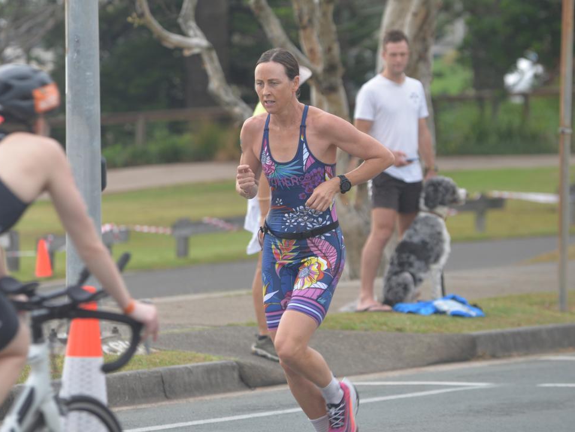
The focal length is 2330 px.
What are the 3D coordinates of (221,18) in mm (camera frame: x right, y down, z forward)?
(-1852, -5558, 65733)

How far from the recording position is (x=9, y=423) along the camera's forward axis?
7.90 meters

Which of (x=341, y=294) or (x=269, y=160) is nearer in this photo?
(x=269, y=160)

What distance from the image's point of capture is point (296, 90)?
12.1m

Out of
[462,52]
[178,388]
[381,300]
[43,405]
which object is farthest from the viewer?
[462,52]

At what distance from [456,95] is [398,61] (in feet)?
168

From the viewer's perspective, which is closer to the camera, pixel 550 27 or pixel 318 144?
pixel 318 144

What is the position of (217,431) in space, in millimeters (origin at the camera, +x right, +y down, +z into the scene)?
(-401, 1238, 13379)

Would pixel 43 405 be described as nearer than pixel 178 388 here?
Yes

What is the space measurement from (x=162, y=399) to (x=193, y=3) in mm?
10943

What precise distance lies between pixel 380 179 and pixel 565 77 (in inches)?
104

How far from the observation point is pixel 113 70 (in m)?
71.9

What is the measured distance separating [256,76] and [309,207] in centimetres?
78

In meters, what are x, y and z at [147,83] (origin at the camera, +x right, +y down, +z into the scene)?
(-4.31, -4.06, 71.46)

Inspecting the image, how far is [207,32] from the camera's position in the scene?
66.0m

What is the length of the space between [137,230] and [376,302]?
55.5ft

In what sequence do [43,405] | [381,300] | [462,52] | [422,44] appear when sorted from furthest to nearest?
[462,52]
[422,44]
[381,300]
[43,405]

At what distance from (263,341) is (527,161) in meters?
47.7

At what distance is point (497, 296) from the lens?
2401 cm

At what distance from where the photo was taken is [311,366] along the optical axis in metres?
11.2

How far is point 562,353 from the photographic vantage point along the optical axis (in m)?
20.2

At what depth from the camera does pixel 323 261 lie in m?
11.7

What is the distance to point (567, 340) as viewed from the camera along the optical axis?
20.7 metres
